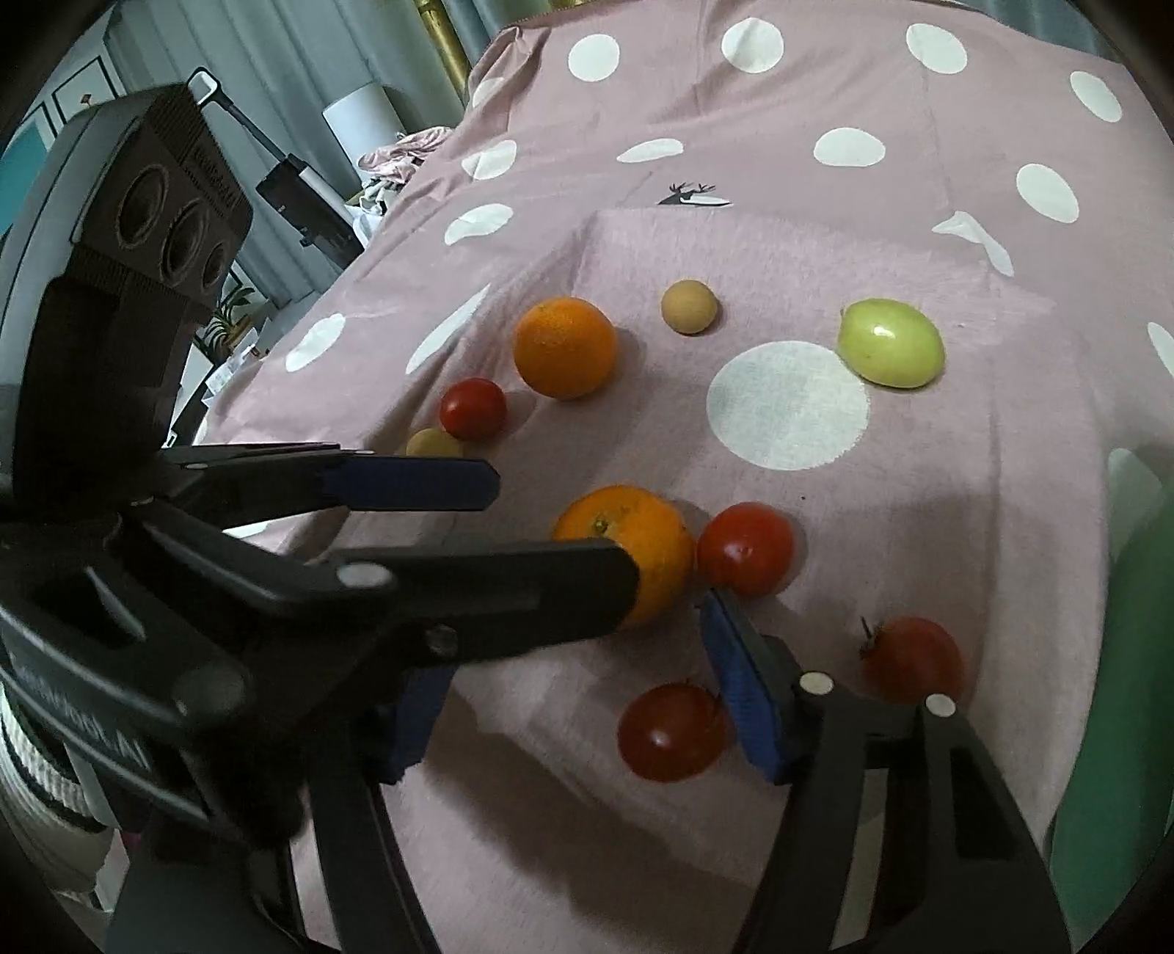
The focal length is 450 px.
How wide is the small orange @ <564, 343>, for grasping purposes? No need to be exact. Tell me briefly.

About 4 cm across.

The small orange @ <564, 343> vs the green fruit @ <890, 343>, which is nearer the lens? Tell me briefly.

The green fruit, it seems.

